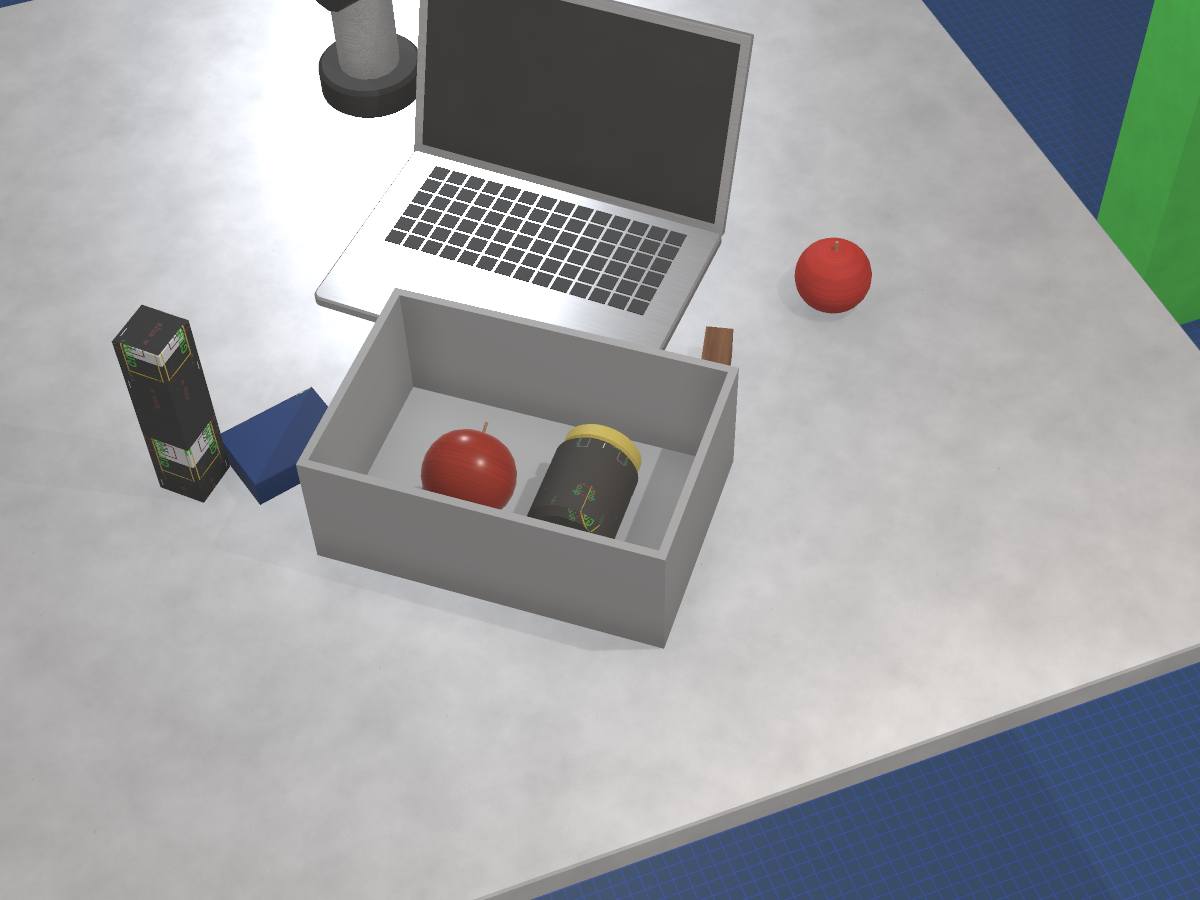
Say how far the jar seen at (589, 481) is from the laptop seen at (558, 167).
Answer: The distance is about 0.42 meters.
Depth reading at the box seen at (273, 444)?
Answer: Its depth is about 1.55 meters.
Determine whether the jar seen at (589, 481) is positioned farther from the camera than the laptop seen at (558, 167). Answer yes or no.
Answer: no
depth of pixel (715, 427)
Answer: About 1.43 meters from the camera.
does the camera sit more than 4 meters from pixel (670, 234)
Answer yes or no.
Answer: no
What's the distance to pixel (699, 384) from the camera position?
Answer: Depth: 1.49 meters.
Looking from the camera, how much further away is pixel (381, 110) than pixel (376, 334)?
Answer: Roughly 0.34 meters.
From the viewpoint of this shot, is pixel (375, 4) under 3 meters away? Answer yes or no.
Answer: yes
